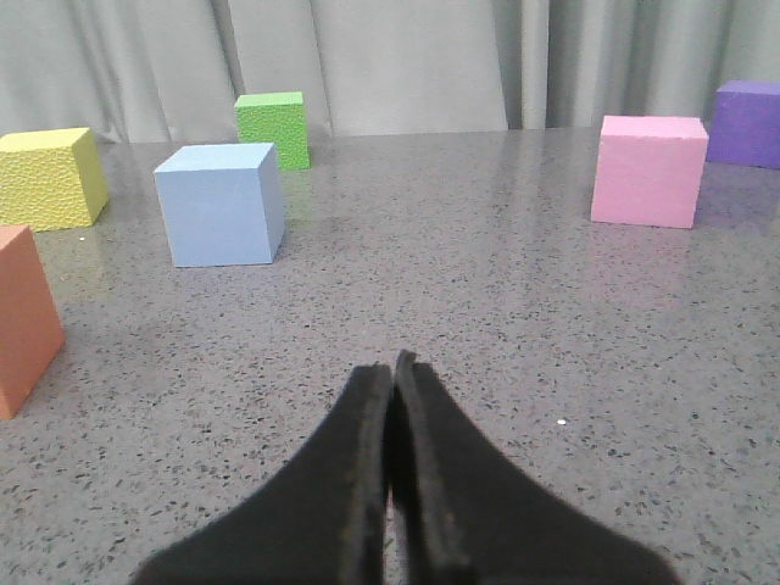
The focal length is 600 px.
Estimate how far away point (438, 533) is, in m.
0.066
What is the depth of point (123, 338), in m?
0.298
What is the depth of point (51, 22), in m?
0.638
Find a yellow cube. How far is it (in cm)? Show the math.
Location: (50, 177)
Opposite edges: (47, 131), (56, 229)
Span in pixels = √((56 - 47)² + (229 - 131)²) = 98 px
Actual span ≈ 7.5 cm
Depth = focal length × actual span / span in pixels = 600 × 7.5 / 98 = 45.9 cm
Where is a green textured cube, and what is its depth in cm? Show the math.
Location: (272, 128)
Opposite edges: (239, 136), (306, 128)
Span in pixels = √((306 - 239)² + (136 - 128)²) = 67 px
Actual span ≈ 6.1 cm
Depth = focal length × actual span / span in pixels = 600 × 6.1 / 67 = 54.6 cm
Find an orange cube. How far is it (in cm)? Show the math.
Location: (26, 319)
Opposite edges: (32, 230), (32, 391)
Span in pixels = 391 - 230 = 161 px
Actual span ≈ 7.2 cm
Depth = focal length × actual span / span in pixels = 600 × 7.2 / 161 = 26.8 cm
